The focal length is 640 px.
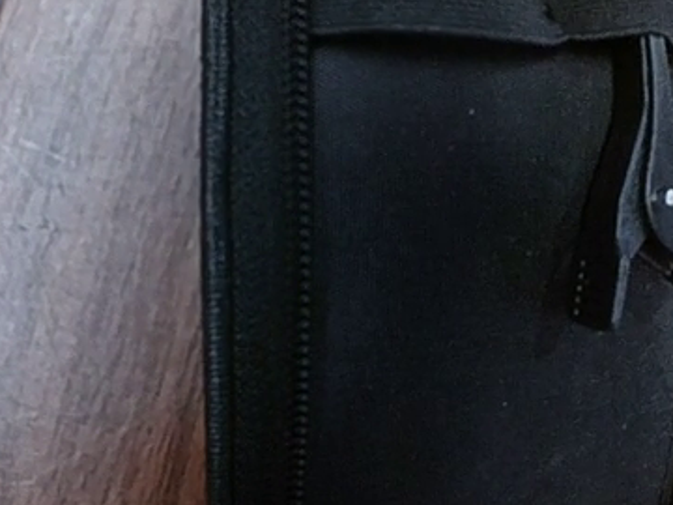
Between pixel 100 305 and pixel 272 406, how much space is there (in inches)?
1.18

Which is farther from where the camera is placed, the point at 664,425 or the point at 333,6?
the point at 664,425

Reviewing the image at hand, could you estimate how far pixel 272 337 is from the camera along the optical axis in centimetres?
9.0

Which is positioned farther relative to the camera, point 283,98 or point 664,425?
point 664,425

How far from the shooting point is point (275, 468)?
0.092 m

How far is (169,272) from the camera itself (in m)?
0.093

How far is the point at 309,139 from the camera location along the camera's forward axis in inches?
3.52

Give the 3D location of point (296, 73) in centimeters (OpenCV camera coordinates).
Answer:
(-0.5, -2.5, 8.7)

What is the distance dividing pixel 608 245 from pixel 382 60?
0.145 ft

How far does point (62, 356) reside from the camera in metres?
0.090

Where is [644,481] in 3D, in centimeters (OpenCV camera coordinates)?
(6.0, 4.4, 10.8)

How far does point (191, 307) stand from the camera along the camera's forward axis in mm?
94

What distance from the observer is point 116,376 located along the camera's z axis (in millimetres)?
92

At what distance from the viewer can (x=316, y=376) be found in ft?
0.307

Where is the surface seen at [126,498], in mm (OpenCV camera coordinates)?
(-34, 40, 94)

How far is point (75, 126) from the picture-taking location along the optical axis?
8.8cm
